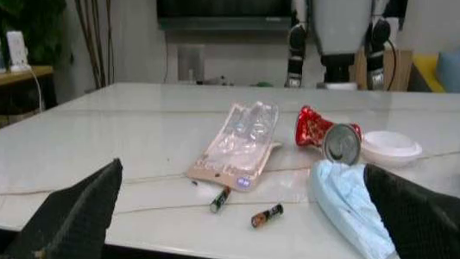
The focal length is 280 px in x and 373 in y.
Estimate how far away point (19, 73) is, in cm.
150.7
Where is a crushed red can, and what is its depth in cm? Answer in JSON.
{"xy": [338, 141], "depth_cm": 40.0}
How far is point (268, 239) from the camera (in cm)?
27.7
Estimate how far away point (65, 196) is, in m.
0.089
